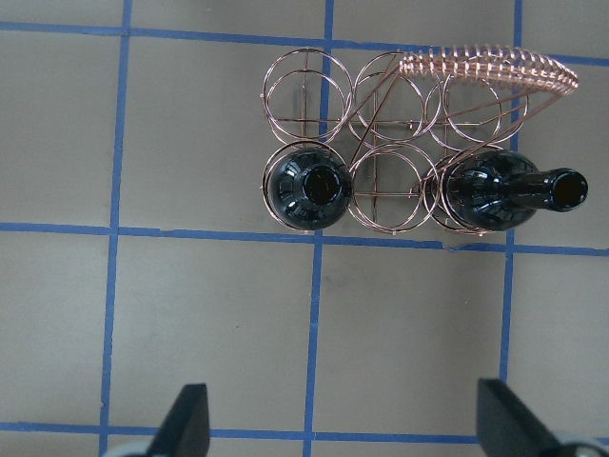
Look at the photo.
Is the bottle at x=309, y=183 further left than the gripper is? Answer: Yep
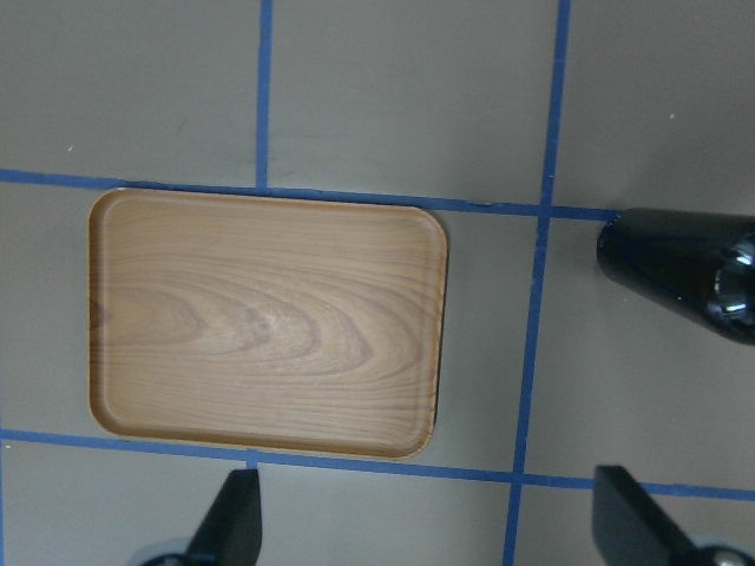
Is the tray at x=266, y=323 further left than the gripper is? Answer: Yep
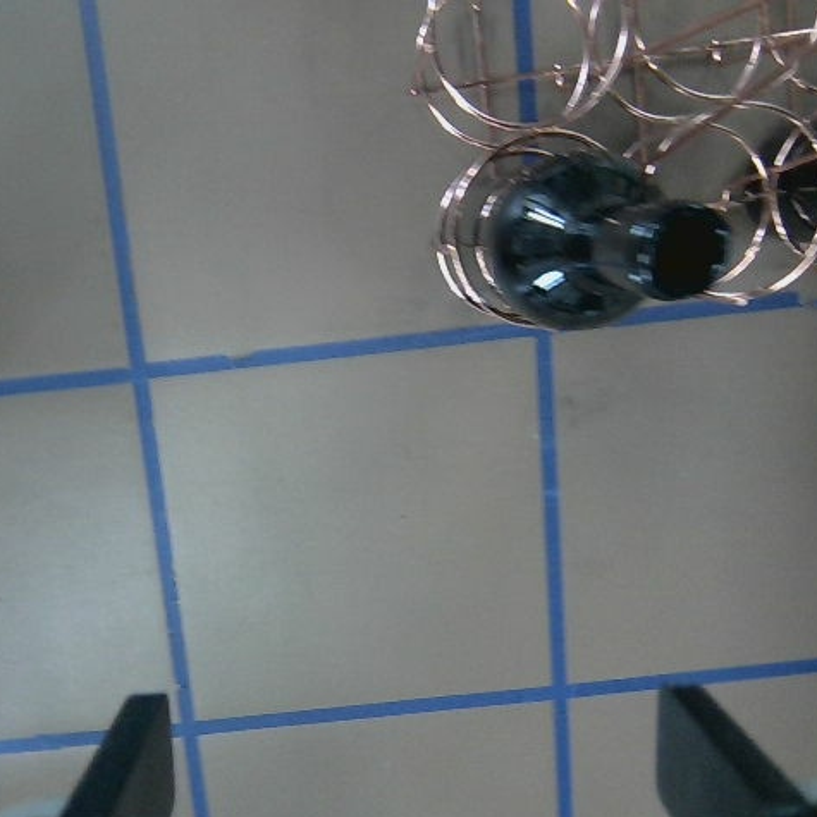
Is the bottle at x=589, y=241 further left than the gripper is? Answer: Nope
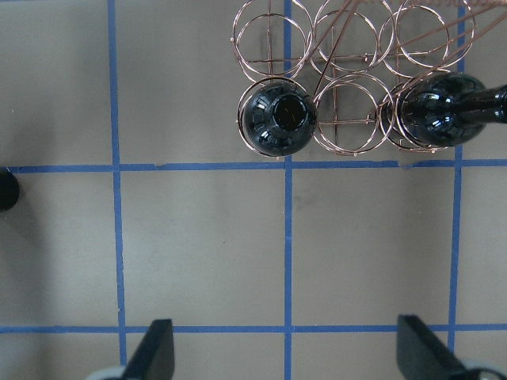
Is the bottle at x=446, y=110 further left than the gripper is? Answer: Nope
